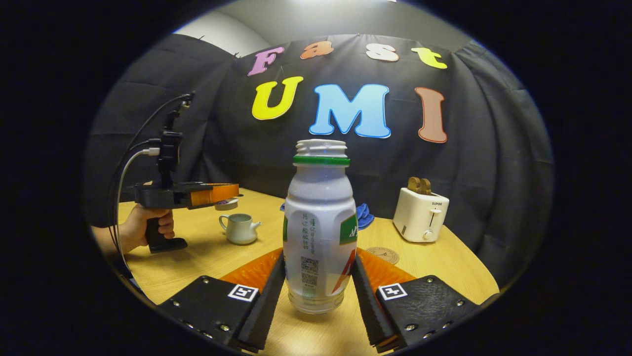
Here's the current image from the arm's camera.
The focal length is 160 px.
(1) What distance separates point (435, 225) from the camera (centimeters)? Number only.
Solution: 35
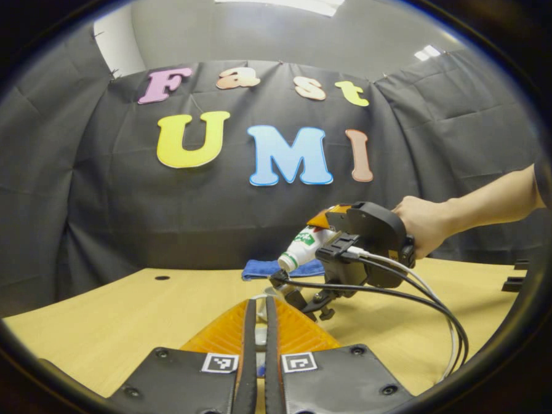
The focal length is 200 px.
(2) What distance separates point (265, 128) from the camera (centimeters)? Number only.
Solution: 86
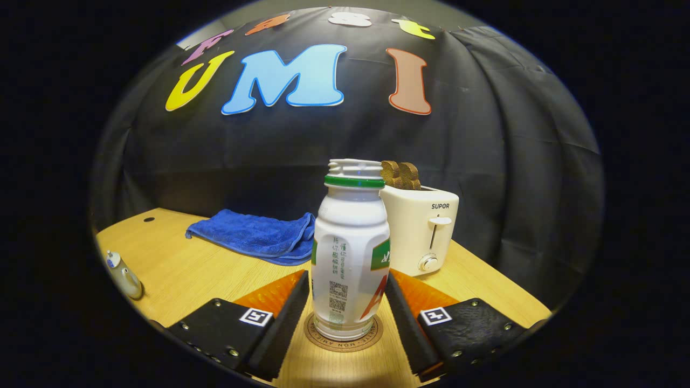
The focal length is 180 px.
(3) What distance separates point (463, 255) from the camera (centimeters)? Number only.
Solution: 32
